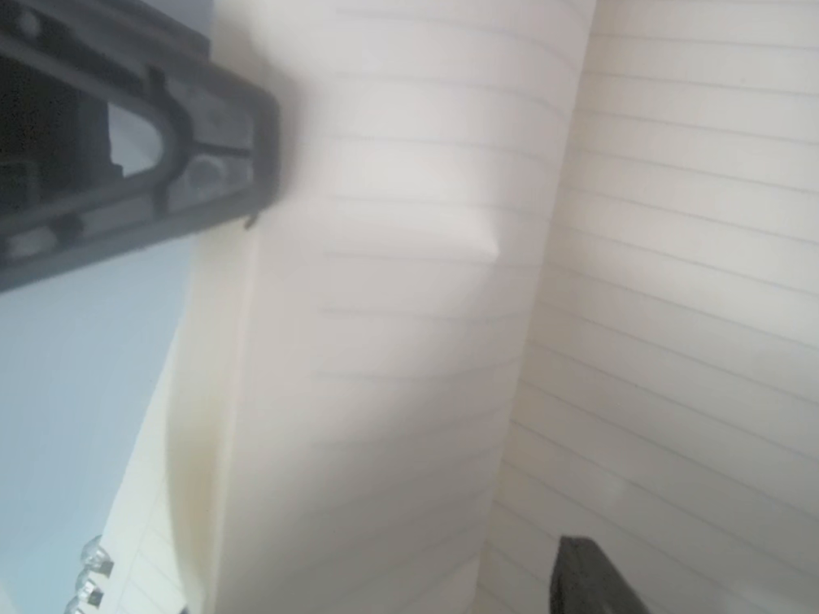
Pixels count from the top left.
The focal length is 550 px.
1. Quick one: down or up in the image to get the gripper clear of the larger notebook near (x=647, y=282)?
down
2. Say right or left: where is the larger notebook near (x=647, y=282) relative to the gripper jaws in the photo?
right
